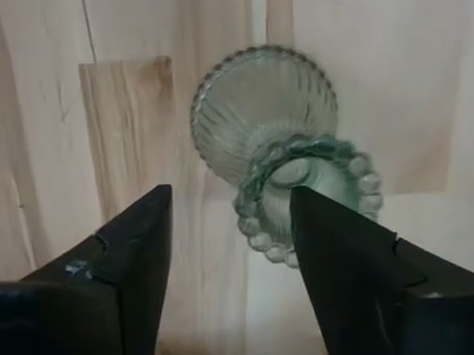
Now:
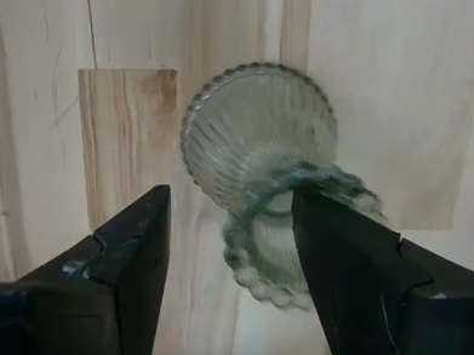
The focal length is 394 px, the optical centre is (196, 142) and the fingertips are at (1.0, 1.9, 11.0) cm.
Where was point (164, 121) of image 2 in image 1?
[163, 108]
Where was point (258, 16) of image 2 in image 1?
[244, 2]
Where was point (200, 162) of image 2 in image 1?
[209, 146]
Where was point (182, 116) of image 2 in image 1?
[185, 104]
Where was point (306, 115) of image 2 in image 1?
[302, 92]
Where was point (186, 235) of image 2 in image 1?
[193, 213]
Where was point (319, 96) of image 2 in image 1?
[316, 72]
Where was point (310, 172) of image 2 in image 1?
[306, 143]
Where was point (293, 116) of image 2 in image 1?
[291, 94]
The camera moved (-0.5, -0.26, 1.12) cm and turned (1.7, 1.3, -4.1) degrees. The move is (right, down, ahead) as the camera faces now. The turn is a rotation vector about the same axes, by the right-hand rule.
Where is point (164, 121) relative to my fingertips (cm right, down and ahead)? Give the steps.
Match in image 1: (163, 108)
Lens distortion: small
Without the rotation = (163, 108) rotated by (-1.7, -1.3, 4.1) degrees = (156, 117)
Disparity in x = 156 - 164 = -8 px, too small to triangulate
Estimated depth ≈ 18.6 cm
Right of the camera = (x - centre x) · depth / focal length = (164 - 196) · 18.6 / 394 = -1.5 cm
Down from the camera = (y - centre y) · depth / focal length = (121 - 142) · 18.6 / 394 = -1.0 cm
From the fingertips = (right, down, depth) - fingertips = (-1.5, -1.0, 18.6) - (1.0, 1.9, 11.0) = (-2.5, -2.9, 7.6) cm
Between the fingers? no
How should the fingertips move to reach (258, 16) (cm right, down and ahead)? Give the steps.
Match in image 1: (244, 2)
Lens distortion: small
Without the rotation = (244, 2) rotated by (-1.7, -1.3, 4.1) degrees = (244, 19)
Disparity in x = 244 - 258 = -14 px
Pixels from centre = 244 - 196 = 48 px
Depth = (focal length · move right - pixels from centre · move ahead) / disparity = (394 · (-0.5) - 48 · 1.12) / (-14) = (-197 - 53.76) / (-14) = -250.76 / (-14) = 17.9 cm
Right of the camera = (x - centre x) · depth / focal length = (258 - 196) · 17.9 / 394 = 2.8 cm
Down from the camera = (y - centre y) · depth / focal length = (16 - 142) · 17.9 / 394 = -5.7 cm
From the fingertips = (right, down, depth) - fingertips = (2.8, -5.7, 17.9) - (1.0, 1.9, 11.0) = (1.8, -7.6, 6.9) cm
Between the fingers? no
